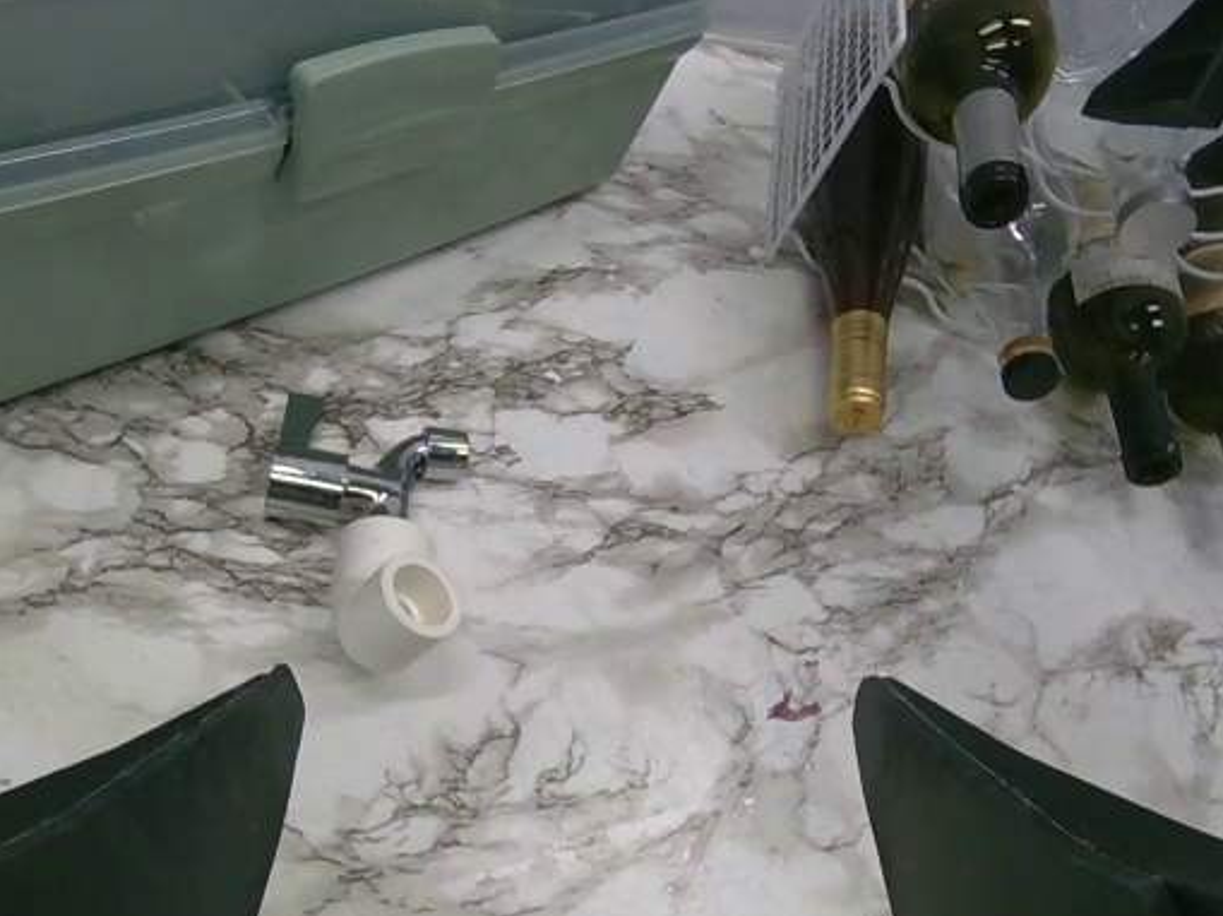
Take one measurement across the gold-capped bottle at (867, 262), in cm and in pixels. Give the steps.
Actual span: about 5.2 cm
Edges: (813, 253), (903, 269)
Apparent span = sqrt((903 - 813)^2 + (269 - 253)^2) = 91 px
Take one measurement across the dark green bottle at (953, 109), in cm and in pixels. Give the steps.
Actual span: about 6.0 cm
Edges: (909, 109), (1034, 109)
Apparent span = 1034 - 909 = 125 px
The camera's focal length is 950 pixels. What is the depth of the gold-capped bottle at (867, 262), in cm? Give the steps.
Distance = focal length * actual span / apparent span = 950 * 5.2 / 91 = 54.3 cm
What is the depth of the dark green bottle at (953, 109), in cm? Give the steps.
Distance = focal length * actual span / apparent span = 950 * 6.0 / 125 = 45.6 cm
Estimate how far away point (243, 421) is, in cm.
39.7
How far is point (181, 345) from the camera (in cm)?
40.5
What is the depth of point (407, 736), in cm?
35.5
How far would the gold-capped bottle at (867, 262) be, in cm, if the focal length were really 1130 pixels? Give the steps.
Distance = focal length * actual span / apparent span = 1130 * 5.2 / 91 = 64.6 cm
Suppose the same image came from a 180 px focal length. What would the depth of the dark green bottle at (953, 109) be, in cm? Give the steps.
Distance = focal length * actual span / apparent span = 180 * 6.0 / 125 = 8.6 cm
